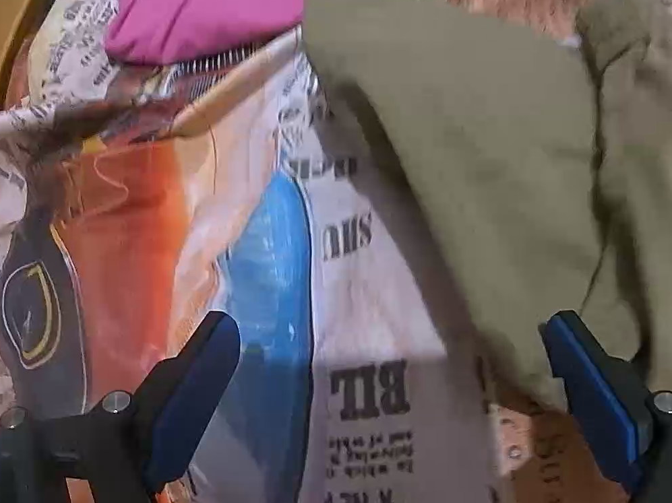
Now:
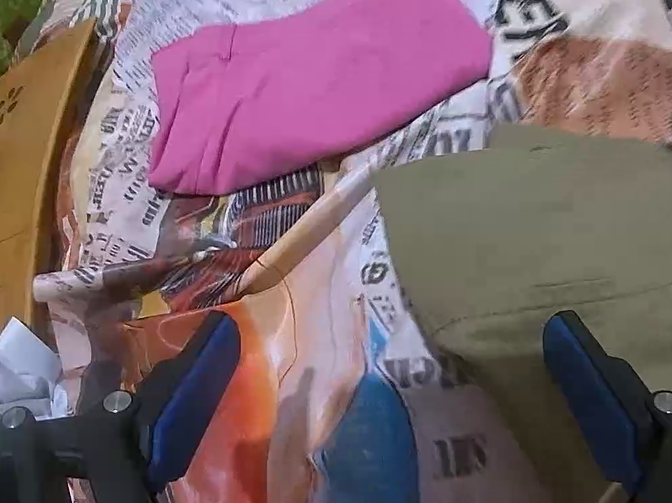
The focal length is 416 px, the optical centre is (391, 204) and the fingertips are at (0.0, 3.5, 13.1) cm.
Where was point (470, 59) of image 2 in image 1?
out of view
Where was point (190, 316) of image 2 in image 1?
[125, 152]
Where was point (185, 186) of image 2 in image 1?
[135, 54]
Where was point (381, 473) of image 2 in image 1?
[277, 262]
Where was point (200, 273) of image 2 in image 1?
[139, 118]
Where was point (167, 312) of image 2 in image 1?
[104, 149]
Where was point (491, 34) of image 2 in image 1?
out of view
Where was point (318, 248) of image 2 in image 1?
[243, 105]
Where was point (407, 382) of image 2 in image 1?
[306, 174]
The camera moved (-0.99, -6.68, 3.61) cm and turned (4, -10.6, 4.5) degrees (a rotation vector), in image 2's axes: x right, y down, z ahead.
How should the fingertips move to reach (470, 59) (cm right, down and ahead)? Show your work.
Match in image 1: out of view, so can't triangulate
Depth ≈ 23.4 cm
Right of the camera ≈ 4.7 cm
Down from the camera ≈ -8.7 cm
Offset = (right, down, depth) - fingertips = (4.7, -8.7, 23.4) - (0.0, 3.5, 13.1) = (4.7, -12.2, 10.3) cm
Between the fingers? no
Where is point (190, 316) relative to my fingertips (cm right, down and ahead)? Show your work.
Match in image 1: (125, 152)
Lens distortion: too large to triangulate
Depth ≈ 20.4 cm
Right of the camera ≈ -11.1 cm
Down from the camera ≈ 6.2 cm
Offset = (right, down, depth) - fingertips = (-11.1, 6.2, 20.4) - (0.0, 3.5, 13.1) = (-11.1, 2.7, 7.3) cm
Between the fingers? no
